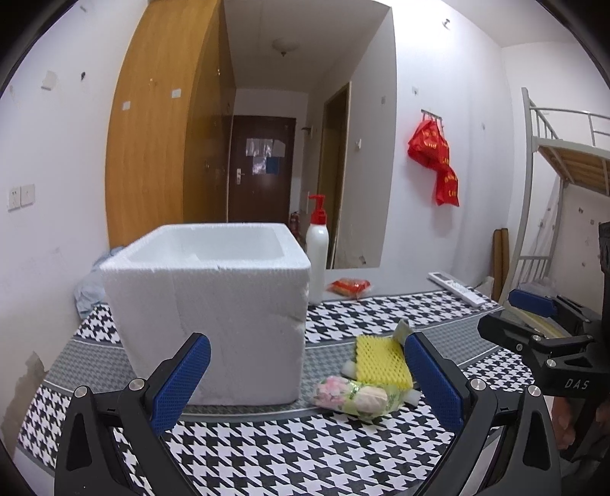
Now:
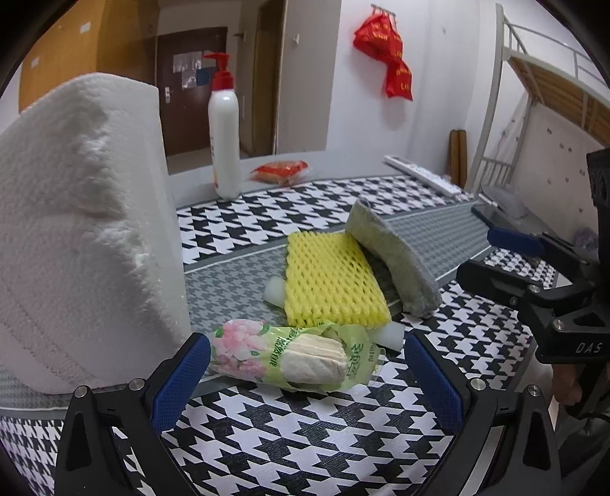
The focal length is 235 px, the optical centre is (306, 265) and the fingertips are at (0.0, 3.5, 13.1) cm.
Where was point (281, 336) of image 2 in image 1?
[356, 385]
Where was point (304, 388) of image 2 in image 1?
[362, 417]
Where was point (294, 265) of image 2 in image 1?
[361, 354]
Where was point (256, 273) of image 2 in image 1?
[335, 357]
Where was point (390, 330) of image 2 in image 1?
[411, 393]
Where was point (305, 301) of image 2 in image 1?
[367, 372]
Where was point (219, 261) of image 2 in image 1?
[311, 347]
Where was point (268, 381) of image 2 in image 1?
[344, 409]
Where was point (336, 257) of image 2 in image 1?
[386, 352]
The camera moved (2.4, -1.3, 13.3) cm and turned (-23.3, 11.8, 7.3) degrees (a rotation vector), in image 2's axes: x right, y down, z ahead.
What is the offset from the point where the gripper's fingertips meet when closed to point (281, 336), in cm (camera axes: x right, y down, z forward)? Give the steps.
Same point in image 1: (356, 385)
Lens distortion: too large to triangulate
Estimated depth ≈ 11.3 cm
Right of the camera = (x − centre x) × depth ÷ focal length = (281 − 306) × 11.3 ÷ 235 = -1.2 cm
Down from the camera = (y − centre y) × depth ÷ focal length = (336 − 265) × 11.3 ÷ 235 = 3.4 cm
From the fingertips = (right, down, depth) − fingertips = (-1.2, 3.4, 11.3) − (0.0, 3.5, 13.1) = (-1.2, -0.1, -1.8) cm
Would closing now pinch that exact spot? yes
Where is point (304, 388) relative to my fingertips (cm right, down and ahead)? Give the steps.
Same point in image 1: (362, 417)
Lens distortion: too large to triangulate
Estimated depth ≈ 11.4 cm
Right of the camera ≈ -0.1 cm
Down from the camera ≈ 6.6 cm
From the fingertips = (right, down, depth) − fingertips = (-0.1, 6.6, 11.4) − (0.0, 3.5, 13.1) = (-0.1, 3.1, -1.7) cm
Would closing now pinch that exact spot? no
